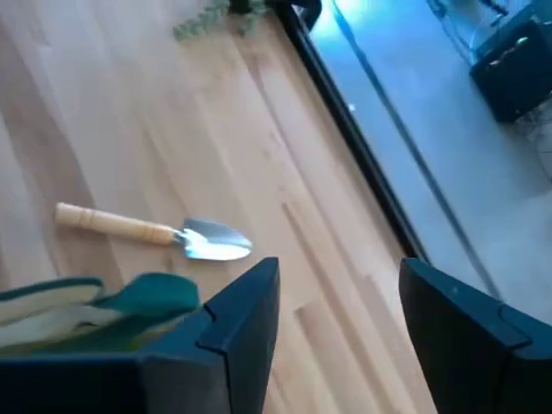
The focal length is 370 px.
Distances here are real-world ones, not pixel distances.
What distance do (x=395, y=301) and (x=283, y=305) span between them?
6.05 inches

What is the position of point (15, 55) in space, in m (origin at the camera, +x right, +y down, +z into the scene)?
(-0.247, -0.144, 0.375)

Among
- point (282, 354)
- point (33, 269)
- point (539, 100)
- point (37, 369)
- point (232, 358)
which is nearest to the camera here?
point (37, 369)

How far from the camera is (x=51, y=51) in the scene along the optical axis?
393mm

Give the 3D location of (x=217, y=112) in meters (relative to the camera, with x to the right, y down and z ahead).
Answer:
(-0.068, -0.113, 0.450)

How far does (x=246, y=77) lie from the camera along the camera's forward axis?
49.2 cm

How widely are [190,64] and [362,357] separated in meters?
0.40

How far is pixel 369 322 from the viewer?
42.2 cm

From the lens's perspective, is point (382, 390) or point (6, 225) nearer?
point (6, 225)

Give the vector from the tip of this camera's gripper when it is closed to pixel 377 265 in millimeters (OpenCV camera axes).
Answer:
(108, 55, 354)

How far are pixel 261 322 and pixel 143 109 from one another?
0.38m

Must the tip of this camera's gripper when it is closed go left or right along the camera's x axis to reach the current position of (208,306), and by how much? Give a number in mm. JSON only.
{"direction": "left", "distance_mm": 34}

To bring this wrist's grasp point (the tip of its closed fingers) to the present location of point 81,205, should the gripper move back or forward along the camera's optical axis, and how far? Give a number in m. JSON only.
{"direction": "forward", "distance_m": 0.238}

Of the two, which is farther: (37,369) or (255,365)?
(255,365)

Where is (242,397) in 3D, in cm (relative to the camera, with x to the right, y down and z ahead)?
(-0.6, 3.5, 6.8)

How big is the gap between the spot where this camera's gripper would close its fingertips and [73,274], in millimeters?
286

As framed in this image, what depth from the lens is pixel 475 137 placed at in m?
2.52

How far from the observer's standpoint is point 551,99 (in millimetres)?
2637

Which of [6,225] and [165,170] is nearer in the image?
[6,225]

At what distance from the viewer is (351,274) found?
0.44m

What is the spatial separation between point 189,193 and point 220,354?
34.7 cm

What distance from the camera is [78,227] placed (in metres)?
0.34

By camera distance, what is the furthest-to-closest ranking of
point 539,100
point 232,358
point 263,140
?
point 539,100, point 263,140, point 232,358

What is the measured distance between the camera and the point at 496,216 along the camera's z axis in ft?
7.49

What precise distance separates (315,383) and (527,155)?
3116 mm

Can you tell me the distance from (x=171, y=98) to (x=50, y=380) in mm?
429

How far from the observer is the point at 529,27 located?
7.916ft
